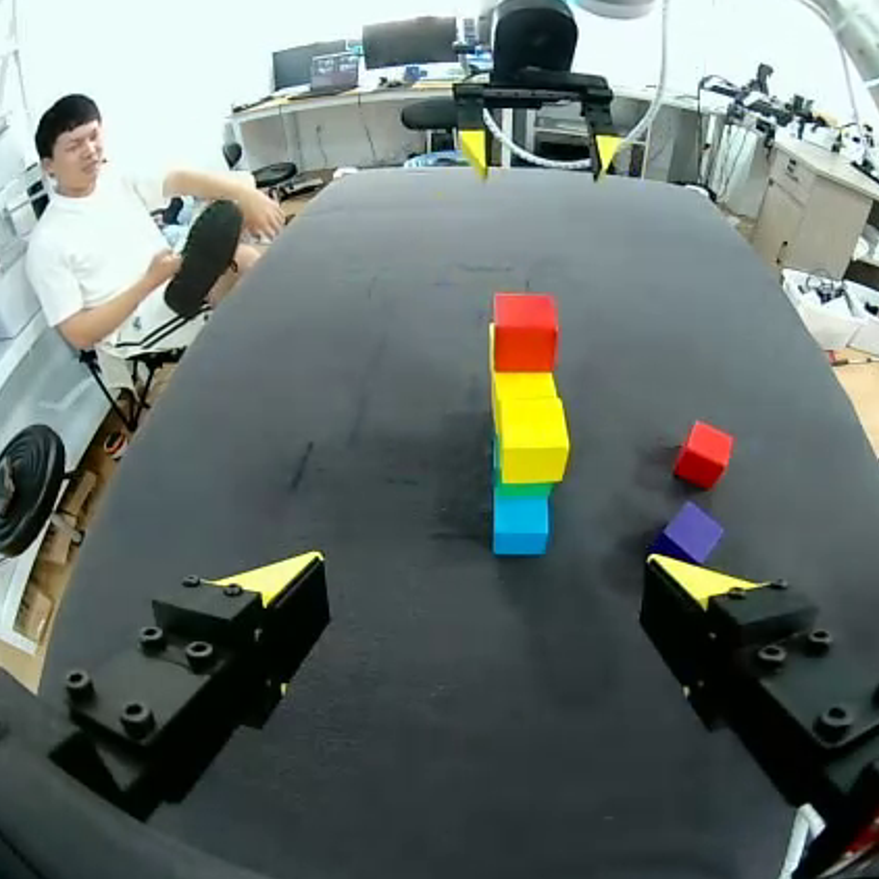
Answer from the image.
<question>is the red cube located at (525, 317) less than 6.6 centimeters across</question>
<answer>Yes.</answer>
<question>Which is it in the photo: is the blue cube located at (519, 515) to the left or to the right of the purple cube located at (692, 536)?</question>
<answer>left</answer>
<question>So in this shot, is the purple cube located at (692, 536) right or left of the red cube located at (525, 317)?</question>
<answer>right</answer>
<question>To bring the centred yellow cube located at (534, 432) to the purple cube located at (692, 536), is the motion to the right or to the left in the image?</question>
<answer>right</answer>
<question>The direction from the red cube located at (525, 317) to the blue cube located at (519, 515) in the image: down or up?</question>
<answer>down</answer>
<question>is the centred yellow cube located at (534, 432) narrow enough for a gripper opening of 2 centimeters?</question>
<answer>No.</answer>
